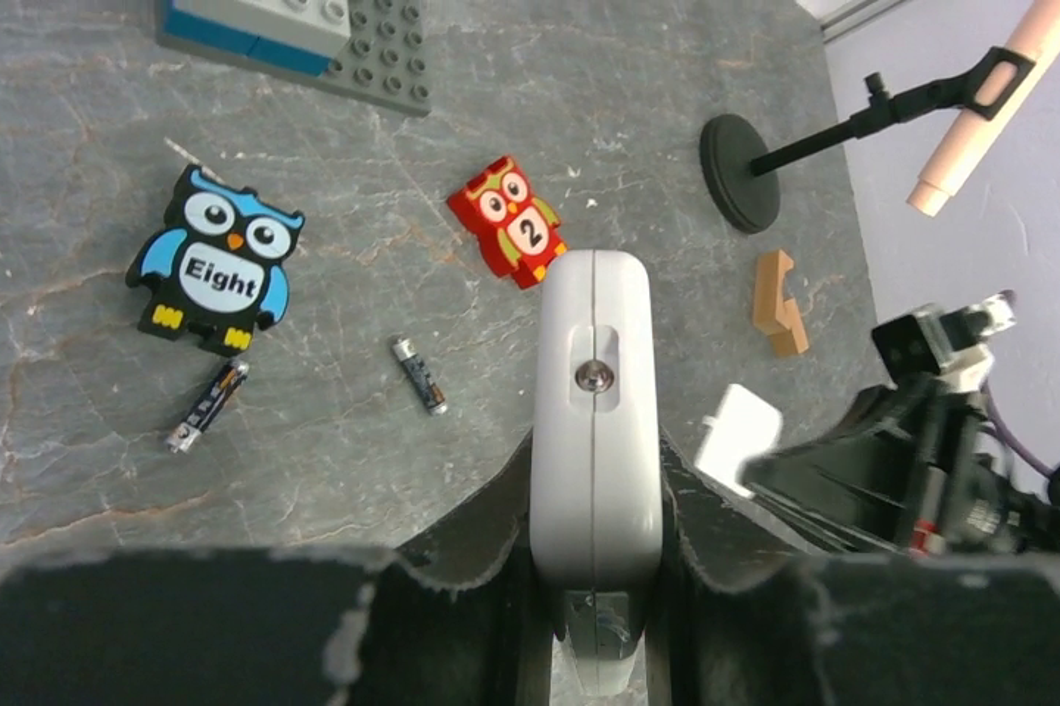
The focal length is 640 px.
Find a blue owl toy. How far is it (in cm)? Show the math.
Position in the image: (206, 265)
Edge pixels: (189, 332), (250, 189)
Size in the image = √((250 − 189)² + (332 − 189)²) = 155 px
Actual size ≈ 6.6 cm
Depth = focal length × actual size / size in the image = 640 × 6.6 / 155 = 27.3 cm
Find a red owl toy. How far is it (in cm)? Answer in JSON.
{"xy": [496, 206], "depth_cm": 36.4}
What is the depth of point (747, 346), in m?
0.567
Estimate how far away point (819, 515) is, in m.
0.306
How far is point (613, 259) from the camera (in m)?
0.099
